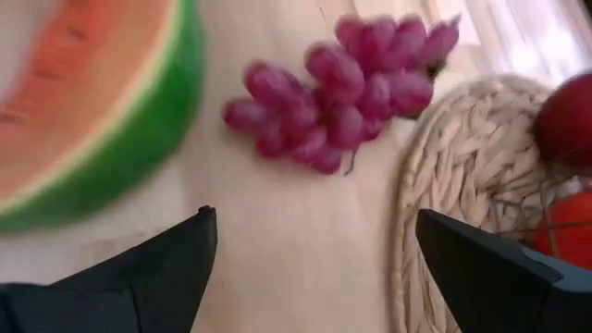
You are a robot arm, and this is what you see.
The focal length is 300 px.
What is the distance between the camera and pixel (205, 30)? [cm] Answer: 16.5 centimetres
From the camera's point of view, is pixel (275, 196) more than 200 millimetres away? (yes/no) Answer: no
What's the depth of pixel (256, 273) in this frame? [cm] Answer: 13.9 centimetres
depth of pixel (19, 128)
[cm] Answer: 11.6 centimetres
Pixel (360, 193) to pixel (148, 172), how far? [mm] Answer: 111 millimetres
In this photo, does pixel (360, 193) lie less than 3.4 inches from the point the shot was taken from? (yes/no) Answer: no
